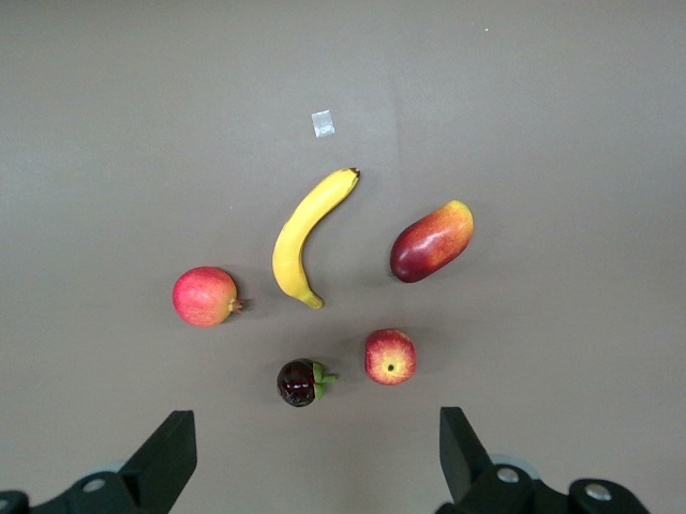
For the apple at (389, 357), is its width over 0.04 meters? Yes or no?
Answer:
yes
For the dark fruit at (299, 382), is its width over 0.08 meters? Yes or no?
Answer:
no
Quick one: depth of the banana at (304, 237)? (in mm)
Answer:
523
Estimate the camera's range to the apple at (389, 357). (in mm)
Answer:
515
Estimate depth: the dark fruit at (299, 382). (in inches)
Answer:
21
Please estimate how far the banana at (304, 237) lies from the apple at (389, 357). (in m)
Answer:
0.18
